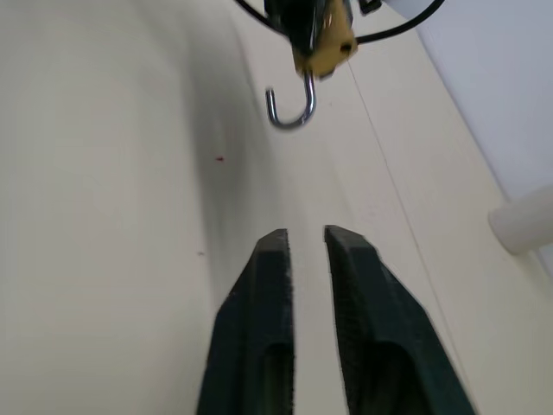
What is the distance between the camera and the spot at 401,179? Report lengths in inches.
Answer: About 15.5 inches
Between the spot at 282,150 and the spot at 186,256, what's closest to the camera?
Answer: The spot at 186,256
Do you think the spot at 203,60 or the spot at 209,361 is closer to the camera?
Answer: The spot at 209,361
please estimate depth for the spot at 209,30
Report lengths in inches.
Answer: About 12.1 inches
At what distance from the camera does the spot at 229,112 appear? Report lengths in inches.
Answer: About 10.7 inches
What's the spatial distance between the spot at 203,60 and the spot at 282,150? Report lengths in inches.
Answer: About 3.9 inches
